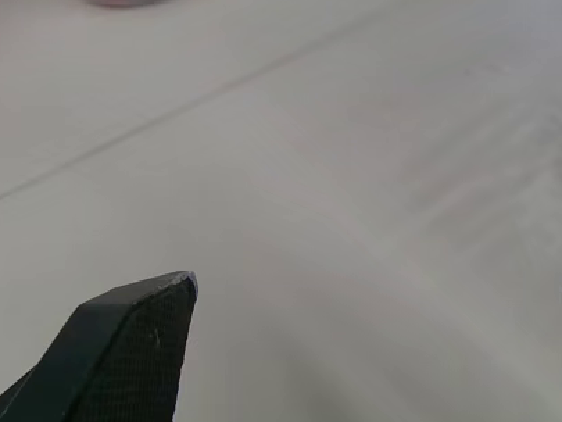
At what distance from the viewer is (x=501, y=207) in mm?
279

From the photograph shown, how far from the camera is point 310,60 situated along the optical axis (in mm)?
365

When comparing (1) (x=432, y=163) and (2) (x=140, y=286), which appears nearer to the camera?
(2) (x=140, y=286)

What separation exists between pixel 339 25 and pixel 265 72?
0.075 metres

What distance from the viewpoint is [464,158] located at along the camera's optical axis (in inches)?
11.91

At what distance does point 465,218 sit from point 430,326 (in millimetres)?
69

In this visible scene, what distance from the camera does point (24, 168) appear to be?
30.6 centimetres

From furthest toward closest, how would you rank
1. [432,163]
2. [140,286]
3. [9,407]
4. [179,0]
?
1. [179,0]
2. [432,163]
3. [140,286]
4. [9,407]

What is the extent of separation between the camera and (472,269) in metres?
0.253

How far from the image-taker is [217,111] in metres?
0.333

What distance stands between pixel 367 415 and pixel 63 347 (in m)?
0.163

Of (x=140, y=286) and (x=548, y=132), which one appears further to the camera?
(x=548, y=132)

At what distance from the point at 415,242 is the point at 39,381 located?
0.222m

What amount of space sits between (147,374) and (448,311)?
0.611ft

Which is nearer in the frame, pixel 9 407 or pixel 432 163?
pixel 9 407

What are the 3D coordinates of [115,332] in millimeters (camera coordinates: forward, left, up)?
(71, 21, -16)

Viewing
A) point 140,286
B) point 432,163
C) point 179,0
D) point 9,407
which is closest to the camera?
point 9,407

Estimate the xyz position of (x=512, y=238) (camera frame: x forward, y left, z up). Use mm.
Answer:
(265, -117, -13)

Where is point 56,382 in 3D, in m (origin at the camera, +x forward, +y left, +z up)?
(0.063, 0.026, -0.020)

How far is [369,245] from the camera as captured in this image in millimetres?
264

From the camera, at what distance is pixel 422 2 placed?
41.2cm

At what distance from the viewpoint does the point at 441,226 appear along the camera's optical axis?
0.271 metres

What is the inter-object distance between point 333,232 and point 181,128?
11.5 cm
